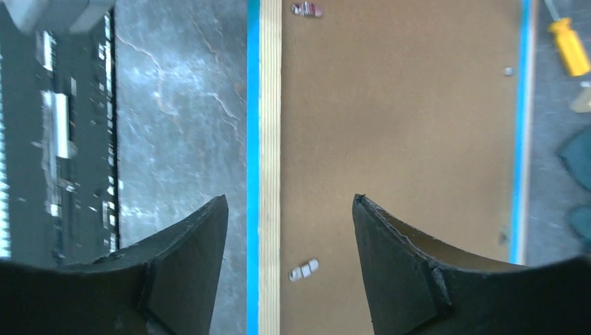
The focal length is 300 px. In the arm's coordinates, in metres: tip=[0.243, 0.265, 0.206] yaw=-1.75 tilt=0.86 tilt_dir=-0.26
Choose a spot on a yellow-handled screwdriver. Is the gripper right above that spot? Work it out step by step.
Yellow-handled screwdriver: at (571, 49)
Going straight down, the gripper lands at: (277, 177)
Offset right in the picture ≈ 0.338 m
Offset up in the picture ≈ 0.149 m
Picture right, in the arm's axes = (cos(yaw), sin(yaw)) = (cos(-1.75), sin(-1.75)) = (-0.178, -0.984)
Picture up, in the arm's axes = (-sin(yaw), cos(yaw)) = (0.984, -0.178)
Move = offset right × picture right + offset up × picture up = 0.338 × (-0.178, -0.984) + 0.149 × (0.984, -0.178) = (0.086, -0.359) m
Goal = tip + move = (0.243, 0.265) + (0.086, -0.359) = (0.329, -0.094) m
Length of the move = √(0.086² + (-0.359)²) = 0.369 m
Lined up (within 0.02 m)? 0.369 ≥ 0.02, so no
